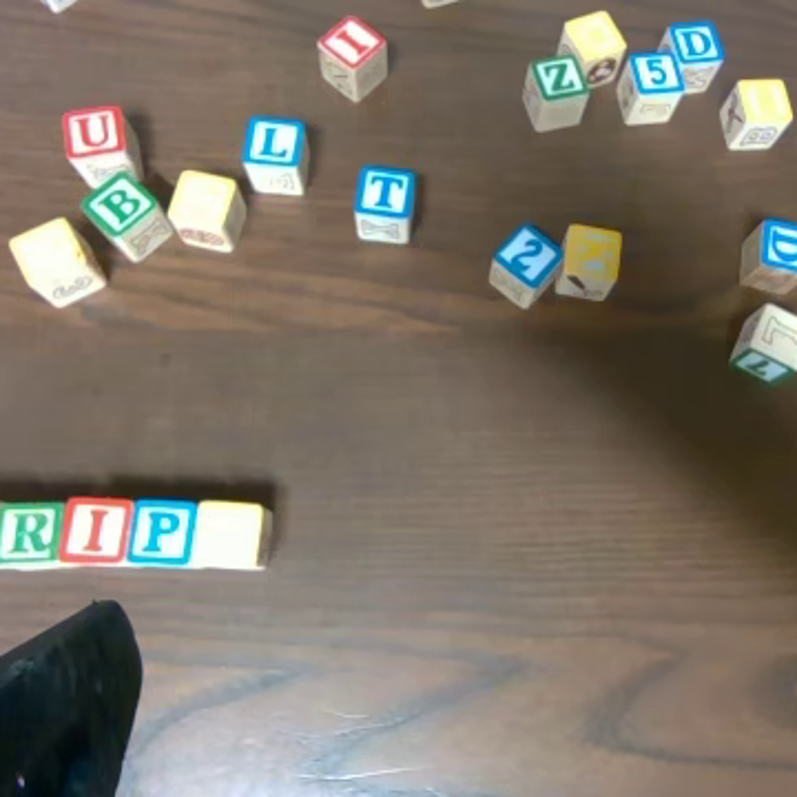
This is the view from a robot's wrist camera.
[request] What lateral offset do the fingertips have to make up to be aligned with the blue-faced cube at (530, 255) in cm? Number only. Positive means right.
[reply] +2.2
[request] What's the lateral misalignment of the yellow cube at (206, 206) relative to the jaws in cm? Number only. Use signs: + is right.
[reply] -15.2
[request] With 40 centimetres more along my pointing direction, would I still be short of the blue-faced cube at (530, 255)? True or false?
[reply] False.
[request] How far is the yellow cube at (206, 206) beyond where the jaws currently end, along the gripper axis in cm? Number only.
[reply] 31.8
